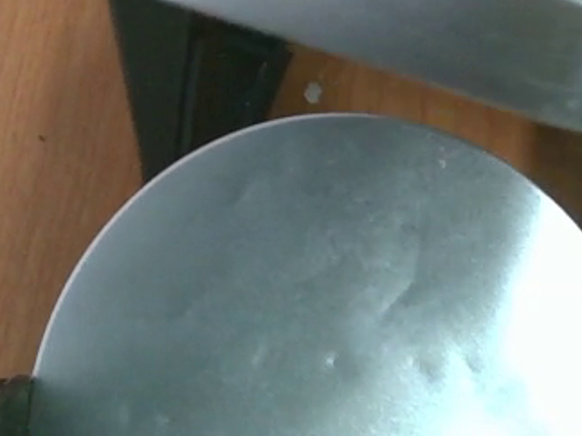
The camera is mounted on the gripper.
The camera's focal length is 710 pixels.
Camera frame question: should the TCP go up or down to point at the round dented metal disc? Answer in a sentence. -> It has to go up to point at the round dented metal disc.
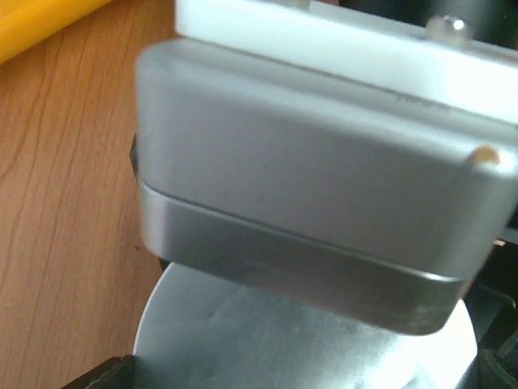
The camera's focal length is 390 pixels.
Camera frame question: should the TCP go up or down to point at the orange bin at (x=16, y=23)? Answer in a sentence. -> It has to go up to point at the orange bin.
